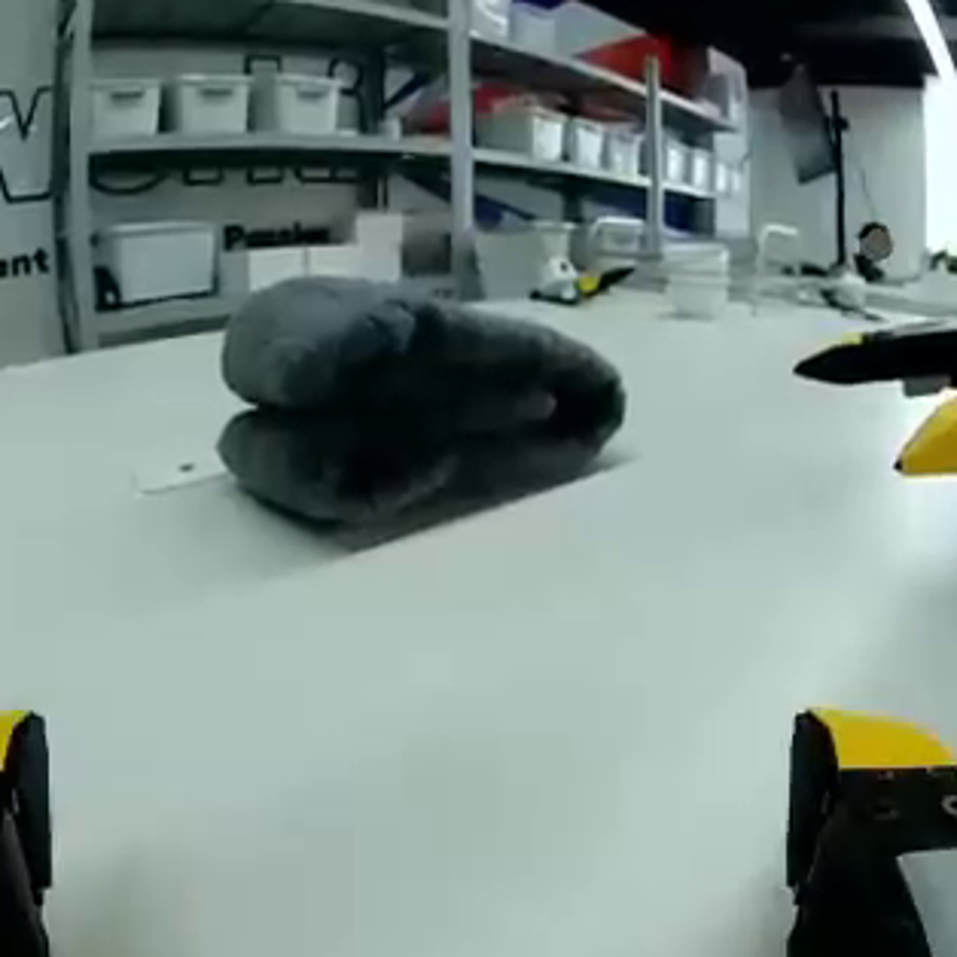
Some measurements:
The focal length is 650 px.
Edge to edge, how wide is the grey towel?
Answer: roughly 91 mm
